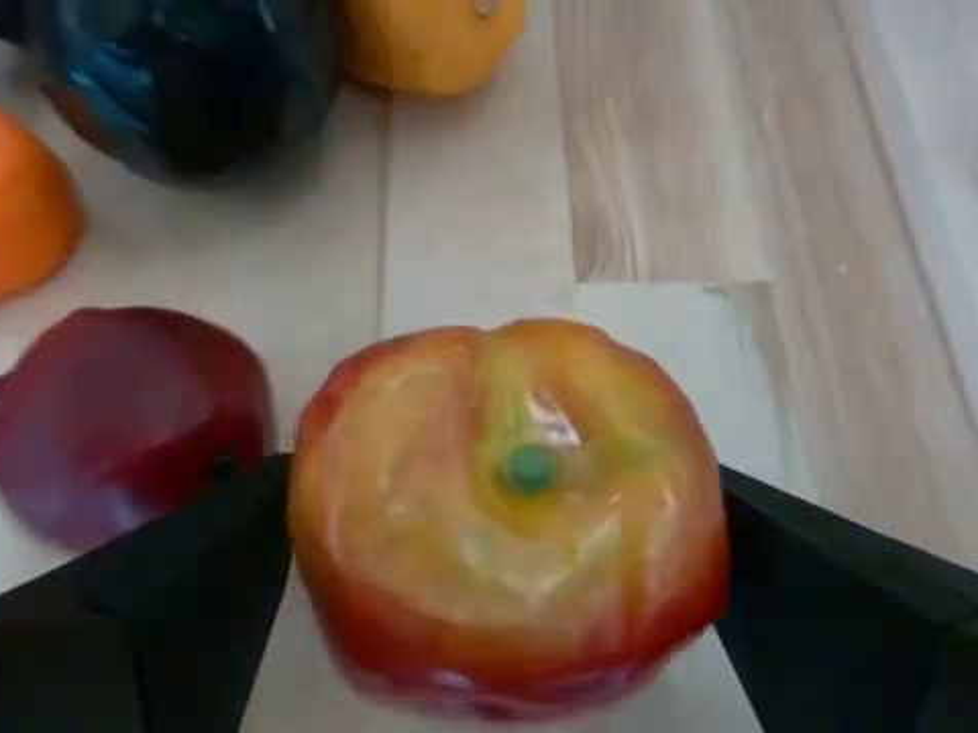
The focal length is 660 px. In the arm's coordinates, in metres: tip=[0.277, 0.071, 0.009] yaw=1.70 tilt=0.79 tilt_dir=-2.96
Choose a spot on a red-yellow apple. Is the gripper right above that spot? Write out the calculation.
Red-yellow apple: at (510, 516)
Going straight down, the gripper lands at: (490, 482)
Offset right in the picture: about 0.000 m
Offset up in the picture: about -0.013 m
Picture right, in the arm's axes = (cos(yaw), sin(yaw)) = (cos(1.70), sin(1.70)) = (-0.129, 0.992)
Picture up, in the arm's axes = (-sin(yaw), cos(yaw)) = (-0.992, -0.129)
Move = offset right * picture right + offset up * picture up = 0.000 * (-0.129, 0.992) + (-0.013) * (-0.992, -0.129) = (0.013, 0.002) m
New position = tip + move = (0.277, 0.071) + (0.013, 0.002) = (0.290, 0.073) m
Length of the move = sqrt(0.013^2 + 0.002^2) = 0.013 m
Lined up (within 0.02 m)? 0.013 < 0.02, so yes
